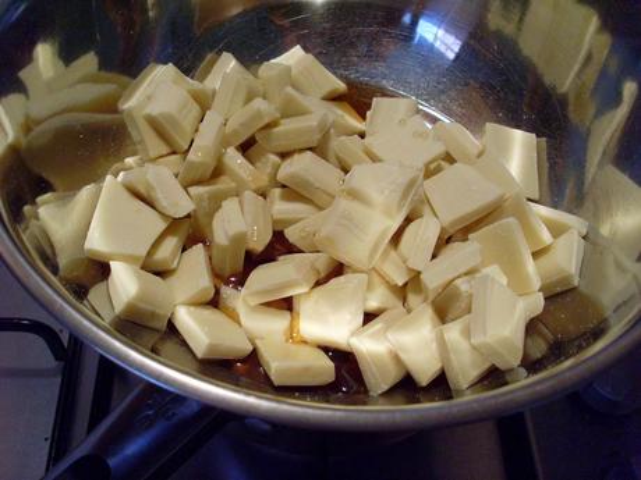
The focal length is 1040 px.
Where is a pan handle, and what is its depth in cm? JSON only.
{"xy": [140, 436], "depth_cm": 31.7}
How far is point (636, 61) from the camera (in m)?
0.407
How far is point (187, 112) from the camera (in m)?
0.385
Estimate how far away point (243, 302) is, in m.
0.356
